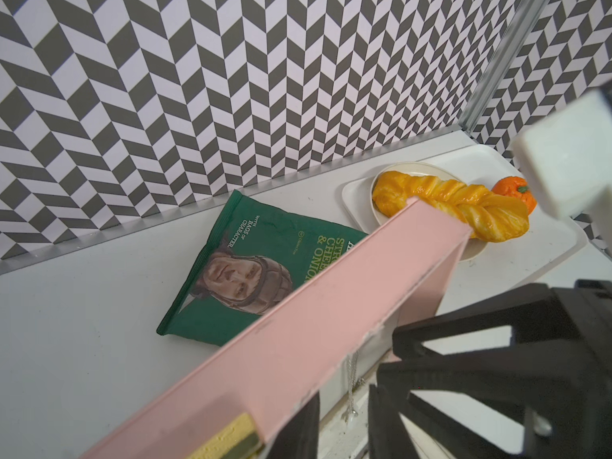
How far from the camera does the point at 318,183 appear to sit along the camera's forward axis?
0.474m

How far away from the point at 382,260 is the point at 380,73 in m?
0.401

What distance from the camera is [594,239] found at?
1.556ft

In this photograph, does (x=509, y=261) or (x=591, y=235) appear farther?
(x=591, y=235)

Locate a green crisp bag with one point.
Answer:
(252, 256)

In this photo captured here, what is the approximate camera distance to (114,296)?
13.23 inches

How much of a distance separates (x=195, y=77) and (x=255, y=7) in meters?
0.090

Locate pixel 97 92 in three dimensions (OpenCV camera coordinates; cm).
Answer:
(-19.6, -12.1, 27.4)

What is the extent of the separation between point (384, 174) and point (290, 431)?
1.394ft

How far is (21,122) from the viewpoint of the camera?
0.265 meters

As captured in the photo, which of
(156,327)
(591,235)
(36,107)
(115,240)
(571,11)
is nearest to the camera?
(36,107)

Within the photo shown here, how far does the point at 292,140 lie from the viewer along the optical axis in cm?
42.0

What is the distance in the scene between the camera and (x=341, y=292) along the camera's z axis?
92 millimetres

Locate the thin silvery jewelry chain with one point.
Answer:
[351, 384]

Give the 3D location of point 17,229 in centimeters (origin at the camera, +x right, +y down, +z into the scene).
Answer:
(-32.4, 0.1, 32.5)

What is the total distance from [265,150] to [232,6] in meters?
0.165

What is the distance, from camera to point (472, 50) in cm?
47.4

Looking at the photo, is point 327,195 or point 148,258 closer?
point 148,258

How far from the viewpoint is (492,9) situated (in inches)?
16.97
